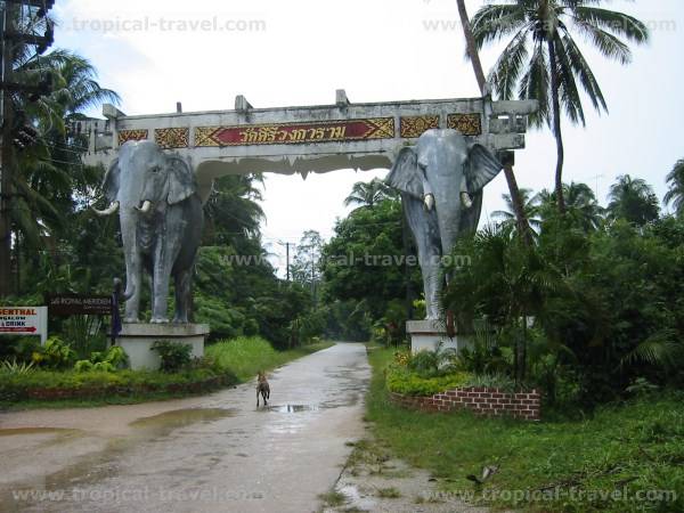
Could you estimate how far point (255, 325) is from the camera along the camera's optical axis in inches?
1156

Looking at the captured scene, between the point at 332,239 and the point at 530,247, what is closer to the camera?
the point at 530,247

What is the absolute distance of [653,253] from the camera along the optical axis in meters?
8.84

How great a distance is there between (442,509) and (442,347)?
228 inches

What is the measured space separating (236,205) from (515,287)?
2740 cm

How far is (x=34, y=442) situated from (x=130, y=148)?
6.72 m

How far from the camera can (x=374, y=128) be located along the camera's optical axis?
1213 centimetres

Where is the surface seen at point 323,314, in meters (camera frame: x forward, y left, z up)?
(44.41, 1.25, -3.81)

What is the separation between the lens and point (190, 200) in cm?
1302

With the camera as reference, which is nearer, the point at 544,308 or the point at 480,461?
the point at 480,461

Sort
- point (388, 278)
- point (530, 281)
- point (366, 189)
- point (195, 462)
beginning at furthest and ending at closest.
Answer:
1. point (366, 189)
2. point (388, 278)
3. point (530, 281)
4. point (195, 462)

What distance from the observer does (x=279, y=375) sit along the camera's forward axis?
60.2 ft

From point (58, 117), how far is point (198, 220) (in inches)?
214

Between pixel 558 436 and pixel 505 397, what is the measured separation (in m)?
1.38

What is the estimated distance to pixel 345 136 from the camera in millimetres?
12234

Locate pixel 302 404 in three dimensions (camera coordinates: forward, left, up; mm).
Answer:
(11414, 670, -2514)

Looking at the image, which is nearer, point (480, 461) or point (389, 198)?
point (480, 461)

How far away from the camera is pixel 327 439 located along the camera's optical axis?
7.74 metres

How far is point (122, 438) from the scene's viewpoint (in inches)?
305

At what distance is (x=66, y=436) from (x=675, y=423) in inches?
257

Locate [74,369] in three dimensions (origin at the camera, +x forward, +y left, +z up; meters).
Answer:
(11.50, 4.59, -1.95)

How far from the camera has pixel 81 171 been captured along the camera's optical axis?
21.9 metres

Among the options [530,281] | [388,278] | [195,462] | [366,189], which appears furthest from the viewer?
[366,189]
